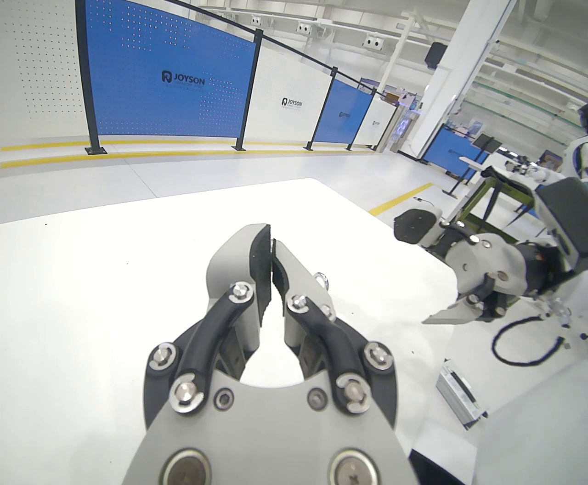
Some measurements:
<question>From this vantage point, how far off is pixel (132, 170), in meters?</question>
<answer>1.612 meters</answer>
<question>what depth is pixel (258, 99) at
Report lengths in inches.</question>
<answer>97.4 inches</answer>
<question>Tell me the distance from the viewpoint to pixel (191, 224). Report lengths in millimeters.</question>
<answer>442 millimeters</answer>
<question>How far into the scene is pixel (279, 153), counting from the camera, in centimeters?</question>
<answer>286.5 centimeters</answer>
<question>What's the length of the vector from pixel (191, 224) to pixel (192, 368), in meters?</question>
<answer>0.410 meters</answer>
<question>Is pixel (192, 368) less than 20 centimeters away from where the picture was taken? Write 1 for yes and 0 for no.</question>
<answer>1</answer>
